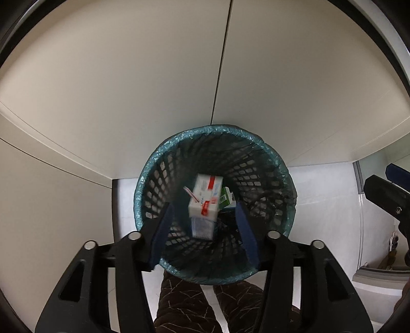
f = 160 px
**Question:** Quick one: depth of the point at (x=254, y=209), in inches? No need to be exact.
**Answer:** Looks like 15 in.

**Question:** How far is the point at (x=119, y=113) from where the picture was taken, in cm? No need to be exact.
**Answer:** 22 cm.

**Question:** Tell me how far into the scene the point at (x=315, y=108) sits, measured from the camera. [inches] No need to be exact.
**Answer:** About 9 in.

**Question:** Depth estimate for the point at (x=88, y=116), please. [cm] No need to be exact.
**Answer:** I'd say 21 cm.

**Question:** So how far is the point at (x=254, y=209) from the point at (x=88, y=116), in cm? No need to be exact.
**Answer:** Best guess: 41 cm.

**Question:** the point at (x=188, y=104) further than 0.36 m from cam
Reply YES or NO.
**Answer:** NO

